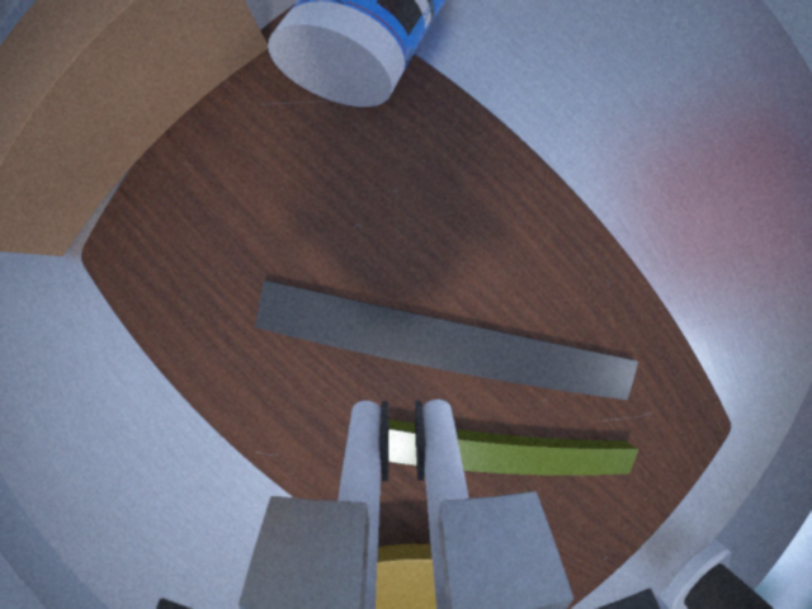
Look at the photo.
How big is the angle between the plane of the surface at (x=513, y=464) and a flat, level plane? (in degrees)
0
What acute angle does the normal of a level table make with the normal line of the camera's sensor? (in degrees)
3
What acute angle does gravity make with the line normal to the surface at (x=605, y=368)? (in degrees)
0
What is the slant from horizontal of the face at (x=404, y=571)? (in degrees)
0
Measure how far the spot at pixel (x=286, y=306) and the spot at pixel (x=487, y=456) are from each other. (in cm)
12.7
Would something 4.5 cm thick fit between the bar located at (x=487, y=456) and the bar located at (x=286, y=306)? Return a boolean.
false
